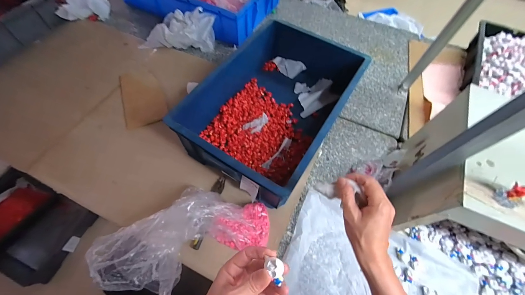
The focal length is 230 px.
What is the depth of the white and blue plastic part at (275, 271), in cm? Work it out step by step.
Opposite edges: (275, 257), (275, 286)
Actual span ≈ 3.4 cm
Span in pixels = 286 - 257 = 29 px
Depth = focal length * actual span / span in pixels = 230 * 3.4 / 29 = 27.0 cm
